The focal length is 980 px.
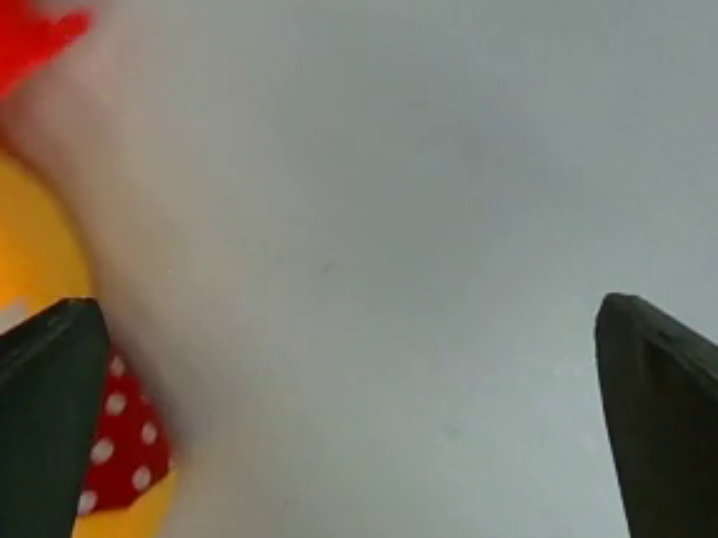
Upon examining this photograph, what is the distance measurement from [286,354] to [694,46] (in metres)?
0.195

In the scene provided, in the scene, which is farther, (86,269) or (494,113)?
(86,269)

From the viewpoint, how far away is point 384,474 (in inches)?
15.60

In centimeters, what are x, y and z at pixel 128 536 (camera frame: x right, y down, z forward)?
(-9.1, 10.5, 39.0)

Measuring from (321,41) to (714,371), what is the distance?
26.8 cm

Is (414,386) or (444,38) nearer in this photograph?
(444,38)

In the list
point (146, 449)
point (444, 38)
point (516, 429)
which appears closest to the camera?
point (444, 38)

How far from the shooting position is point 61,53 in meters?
0.404

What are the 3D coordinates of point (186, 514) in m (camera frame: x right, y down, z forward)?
(-0.078, 0.109, 0.445)

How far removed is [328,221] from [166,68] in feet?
0.297

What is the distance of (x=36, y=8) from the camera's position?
0.401 m

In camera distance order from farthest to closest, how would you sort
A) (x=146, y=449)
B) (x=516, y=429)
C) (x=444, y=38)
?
(x=146, y=449), (x=516, y=429), (x=444, y=38)

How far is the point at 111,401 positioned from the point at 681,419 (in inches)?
12.61

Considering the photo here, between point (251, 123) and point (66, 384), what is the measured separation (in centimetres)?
25.6

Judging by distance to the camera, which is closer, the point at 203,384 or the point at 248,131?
the point at 248,131

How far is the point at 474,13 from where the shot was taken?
329 millimetres

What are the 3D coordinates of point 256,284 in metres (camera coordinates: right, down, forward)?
(-0.042, 0.006, 0.395)

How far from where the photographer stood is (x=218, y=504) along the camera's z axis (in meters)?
0.435

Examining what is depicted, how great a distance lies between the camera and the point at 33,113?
41.8 cm

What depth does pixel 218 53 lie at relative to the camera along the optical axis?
373 mm

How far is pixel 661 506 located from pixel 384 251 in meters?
0.253

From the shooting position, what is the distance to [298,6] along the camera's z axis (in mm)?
354

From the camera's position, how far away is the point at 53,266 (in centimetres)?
38.5
